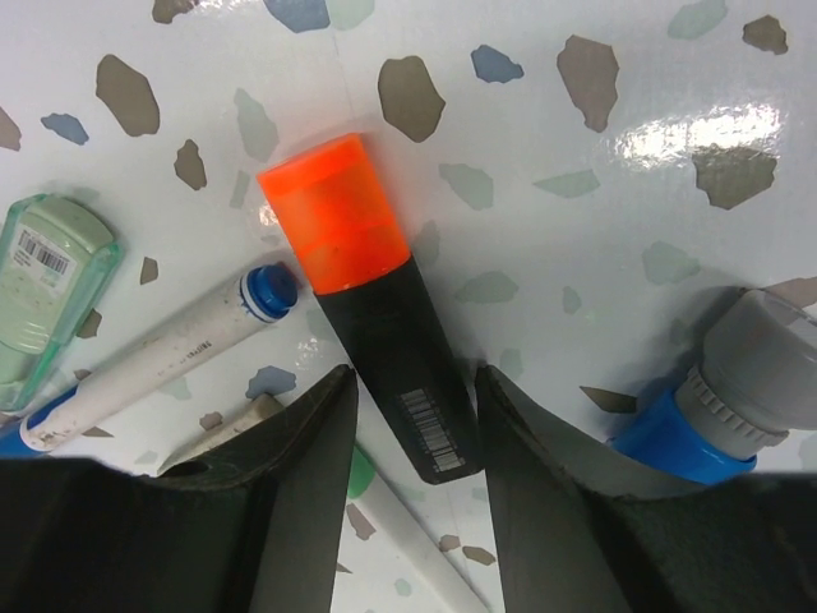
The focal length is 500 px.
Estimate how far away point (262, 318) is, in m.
0.13
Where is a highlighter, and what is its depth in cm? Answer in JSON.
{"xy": [324, 194], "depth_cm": 11.3}
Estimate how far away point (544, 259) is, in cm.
13.3
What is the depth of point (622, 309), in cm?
13.7
